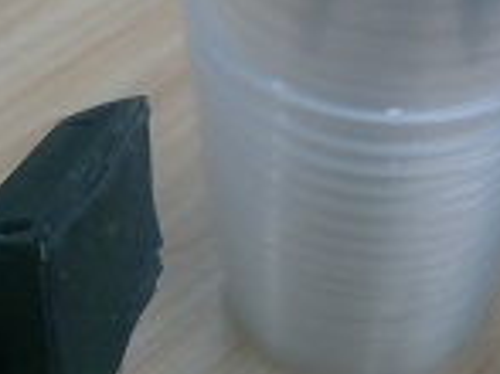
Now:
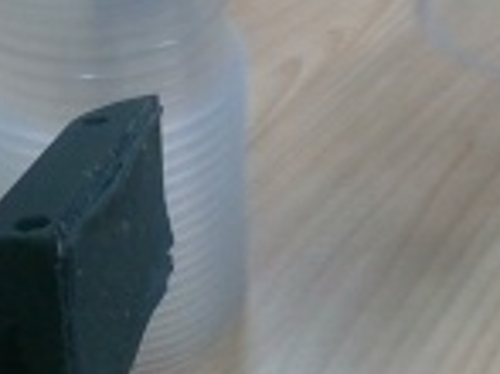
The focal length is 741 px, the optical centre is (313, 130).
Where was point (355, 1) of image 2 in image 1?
out of view
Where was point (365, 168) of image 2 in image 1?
out of view
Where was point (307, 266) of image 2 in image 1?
out of view
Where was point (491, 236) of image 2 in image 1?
out of view
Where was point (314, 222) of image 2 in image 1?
out of view
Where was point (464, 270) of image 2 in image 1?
out of view
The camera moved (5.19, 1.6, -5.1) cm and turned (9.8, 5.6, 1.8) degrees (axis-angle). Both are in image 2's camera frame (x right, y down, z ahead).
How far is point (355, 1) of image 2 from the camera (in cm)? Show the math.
In image 1: out of view, so can't triangulate
Depth ~ 40.9 cm
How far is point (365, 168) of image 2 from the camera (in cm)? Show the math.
In image 1: out of view, so can't triangulate
Depth ~ 30.1 cm
